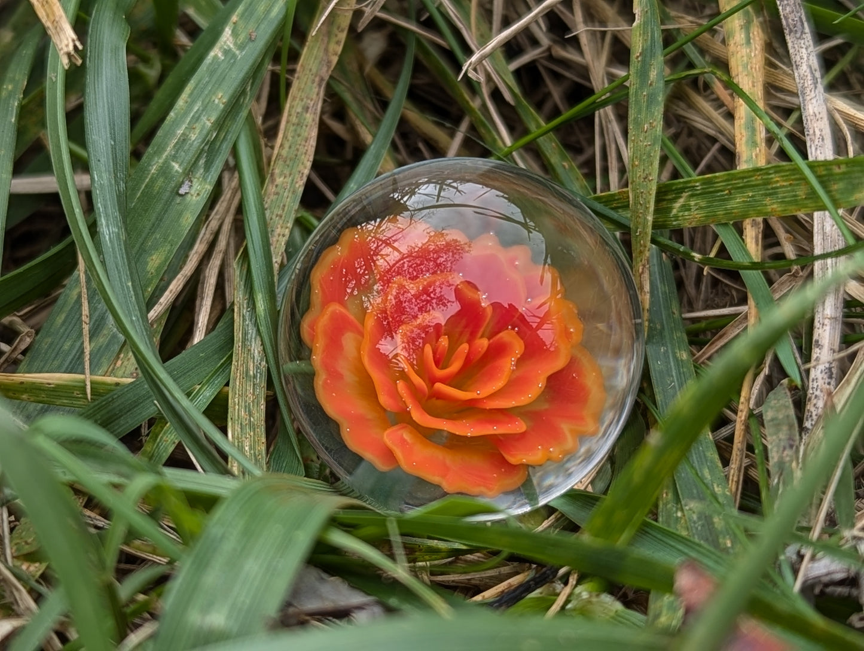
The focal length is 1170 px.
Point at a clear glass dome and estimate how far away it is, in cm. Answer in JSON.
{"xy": [461, 337], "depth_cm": 10.9}
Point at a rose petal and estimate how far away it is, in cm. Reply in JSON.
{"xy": [348, 386], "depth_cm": 11.1}
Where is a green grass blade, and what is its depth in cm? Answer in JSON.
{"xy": [261, 262], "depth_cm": 11.9}
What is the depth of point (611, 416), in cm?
11.3
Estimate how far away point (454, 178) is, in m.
0.12
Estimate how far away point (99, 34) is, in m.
0.12
